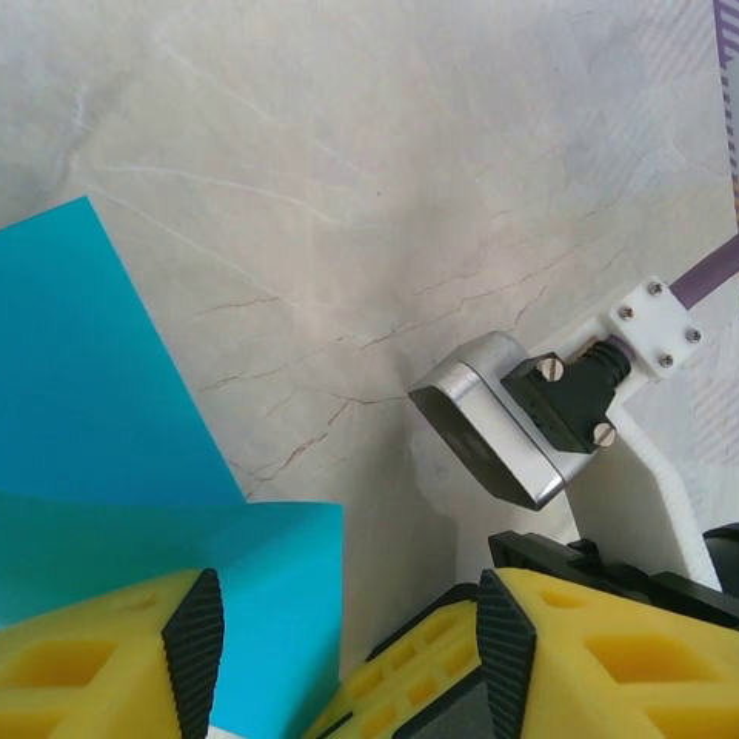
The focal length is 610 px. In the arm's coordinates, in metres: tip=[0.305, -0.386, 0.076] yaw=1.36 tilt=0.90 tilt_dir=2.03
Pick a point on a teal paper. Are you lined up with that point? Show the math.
Teal paper: at (19, 373)
Where the gripper would land if lowered vertically: (171, 544)
Offset right in the image ≈ -0.030 m
Offset up in the image ≈ 0.036 m
Image right, in the arm's axes = (cos(yaw), sin(yaw)) = (cos(1.36), sin(1.36)) = (0.209, 0.978)
Image up, in the arm's axes = (-sin(yaw), cos(yaw)) = (-0.978, 0.209)
Move = offset right × image right + offset up × image up = -0.030 × (0.209, 0.978) + 0.036 × (-0.978, 0.209) = (-0.041, -0.022) m
Target = tip + move = (0.305, -0.386) + (-0.041, -0.022) = (0.264, -0.408) m
Distance to move = √((-0.041)² + (-0.022)²) = 0.047 m
Lined up (within 0.02 m)? 0.047 ≥ 0.02, so no
